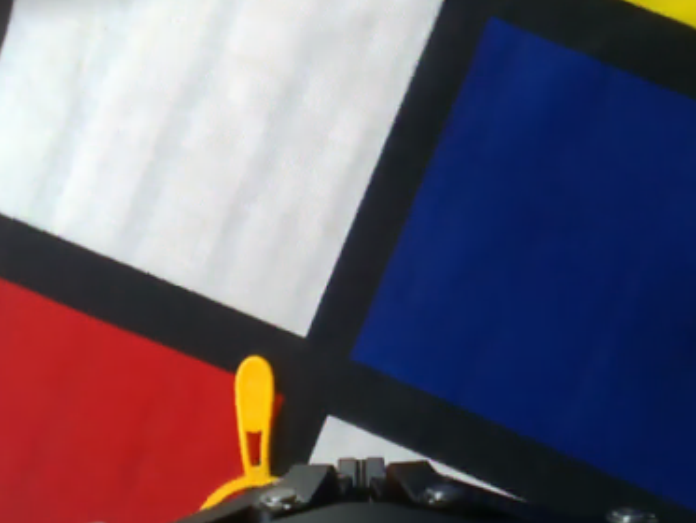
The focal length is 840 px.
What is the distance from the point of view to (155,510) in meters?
0.376

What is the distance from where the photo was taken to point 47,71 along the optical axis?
364 millimetres

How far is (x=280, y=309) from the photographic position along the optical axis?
36.6 cm

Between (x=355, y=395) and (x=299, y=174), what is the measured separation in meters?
0.098

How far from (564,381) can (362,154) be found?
0.427 feet

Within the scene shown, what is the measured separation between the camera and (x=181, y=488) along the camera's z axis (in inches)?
14.76

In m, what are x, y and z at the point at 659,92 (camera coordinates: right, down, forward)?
(0.130, -0.071, 0.347)

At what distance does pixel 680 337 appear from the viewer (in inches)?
13.97

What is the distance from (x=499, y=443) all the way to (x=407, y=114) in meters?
0.146

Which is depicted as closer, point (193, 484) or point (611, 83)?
point (611, 83)

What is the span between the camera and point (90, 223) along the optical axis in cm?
36.8

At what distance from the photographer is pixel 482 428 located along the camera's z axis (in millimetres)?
364

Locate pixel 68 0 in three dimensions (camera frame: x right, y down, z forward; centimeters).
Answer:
(-11.8, -11.0, 36.0)

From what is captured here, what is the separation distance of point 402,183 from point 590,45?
3.83 inches

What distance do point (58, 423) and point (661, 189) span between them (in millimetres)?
278

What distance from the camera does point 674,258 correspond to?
0.352 metres

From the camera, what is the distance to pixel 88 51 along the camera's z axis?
36.2 cm

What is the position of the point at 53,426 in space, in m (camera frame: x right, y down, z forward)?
(-0.129, 0.072, 0.377)

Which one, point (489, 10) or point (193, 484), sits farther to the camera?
point (193, 484)

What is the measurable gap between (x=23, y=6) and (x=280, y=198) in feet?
0.445
